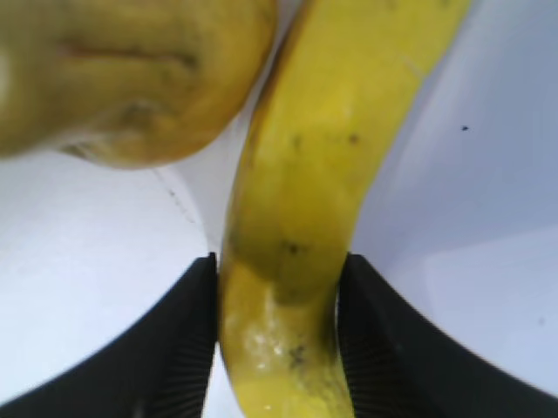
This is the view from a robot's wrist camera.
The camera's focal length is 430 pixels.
1. Given 0.05 metres, is the point at x=231, y=307 nearer the camera than that? Return a boolean.
false
2. The banana at x=314, y=174 vs the point at x=433, y=393: is the first one farther from the camera? Return a boolean.
true
3. What's the z-distance of the point at x=534, y=219 from the camera (m)?
0.128 metres
4. whats closer to the camera the point at x=390, y=123 or the point at x=6, y=360
the point at x=390, y=123
5. how far apart the point at x=433, y=393 and the banana at x=314, y=174
[m]
0.045 metres
6. Estimate the camera's range to the point at x=206, y=267. [m]
0.107 metres
7. Please determine how far apart the point at x=302, y=379 and the point at x=390, y=123 are. [m]
0.064 metres
